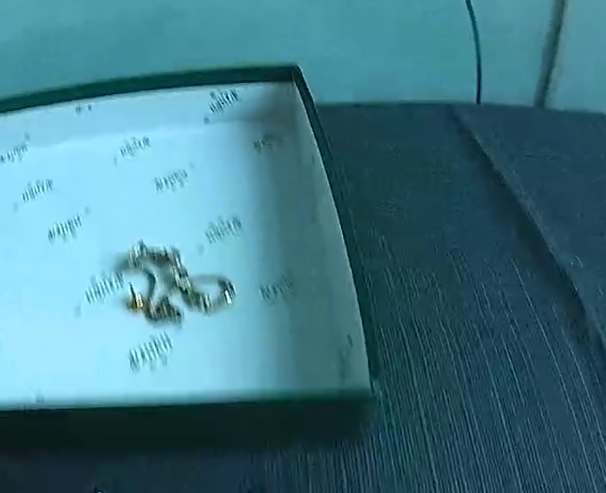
Along the camera's viewing axis, the surface at column 6, row 262 is 246 mm out.
Along the camera's viewing axis, the surface at column 174, row 80 is 312 mm out.
Along the camera's viewing axis, the surface at column 122, row 182 is 290 mm out.
Along the camera's viewing axis, the surface at column 210, row 246 is 254 mm out.
Along the camera's viewing axis, the surface at column 146, row 96 is 313 mm out.
Along the camera's viewing axis, the surface at column 210, row 483 is 173 mm out.
From the surface at column 6, row 262 to the surface at column 174, row 180 it is 94 mm.
